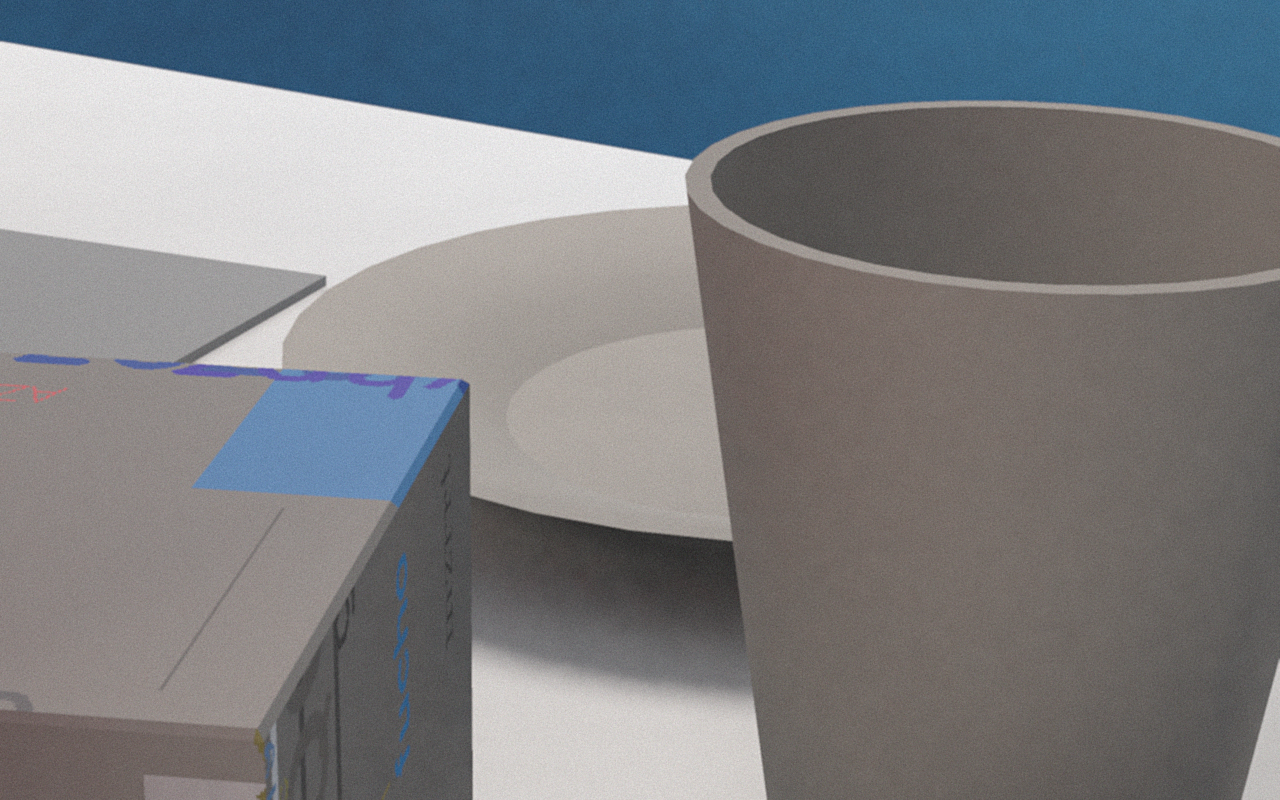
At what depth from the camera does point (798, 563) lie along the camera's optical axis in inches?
12.63

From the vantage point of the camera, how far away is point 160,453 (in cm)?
30.4

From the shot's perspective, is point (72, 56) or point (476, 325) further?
point (72, 56)

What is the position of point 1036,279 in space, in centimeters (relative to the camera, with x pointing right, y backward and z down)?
(5.2, -36.8, -1.6)

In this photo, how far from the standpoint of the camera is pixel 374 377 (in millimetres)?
328

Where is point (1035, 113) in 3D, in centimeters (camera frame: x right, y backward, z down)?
(5.1, -36.4, -3.7)

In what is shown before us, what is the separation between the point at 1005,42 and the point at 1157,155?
48.3 cm

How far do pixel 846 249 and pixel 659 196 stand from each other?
268 millimetres

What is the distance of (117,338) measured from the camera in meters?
0.524

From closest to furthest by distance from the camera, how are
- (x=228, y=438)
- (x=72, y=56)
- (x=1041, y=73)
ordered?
(x=228, y=438) < (x=72, y=56) < (x=1041, y=73)

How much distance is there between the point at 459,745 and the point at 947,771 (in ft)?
0.191

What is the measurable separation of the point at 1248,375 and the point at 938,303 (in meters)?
0.035

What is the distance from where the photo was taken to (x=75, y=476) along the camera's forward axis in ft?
0.976

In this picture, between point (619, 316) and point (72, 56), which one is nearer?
point (619, 316)

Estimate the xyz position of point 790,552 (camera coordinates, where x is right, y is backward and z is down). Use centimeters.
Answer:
(1.7, -32.1, 1.7)

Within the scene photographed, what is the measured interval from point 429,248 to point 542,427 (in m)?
0.066

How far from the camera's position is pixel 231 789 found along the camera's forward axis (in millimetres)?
244

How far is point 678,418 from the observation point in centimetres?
48.3

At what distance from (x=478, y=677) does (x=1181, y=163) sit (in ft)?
0.394

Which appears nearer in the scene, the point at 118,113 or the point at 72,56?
the point at 118,113

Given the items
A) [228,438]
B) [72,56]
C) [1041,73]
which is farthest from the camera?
[1041,73]

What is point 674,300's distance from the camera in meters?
0.533

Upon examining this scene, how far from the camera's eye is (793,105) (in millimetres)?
878
